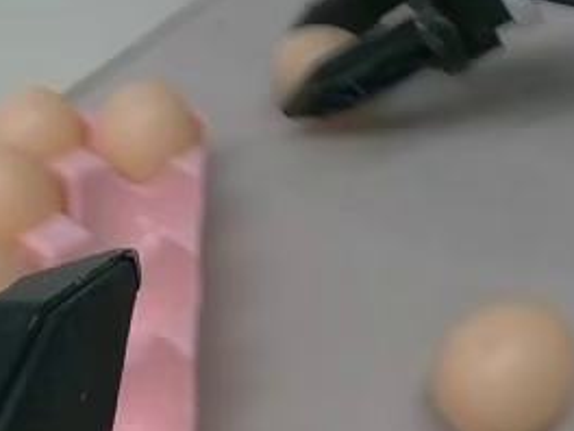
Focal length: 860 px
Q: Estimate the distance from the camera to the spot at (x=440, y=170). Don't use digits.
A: thirty-six centimetres
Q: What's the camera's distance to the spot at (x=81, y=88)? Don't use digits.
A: forty-three centimetres
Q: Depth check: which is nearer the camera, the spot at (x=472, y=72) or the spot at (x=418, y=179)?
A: the spot at (x=418, y=179)
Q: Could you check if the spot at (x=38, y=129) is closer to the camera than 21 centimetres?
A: no
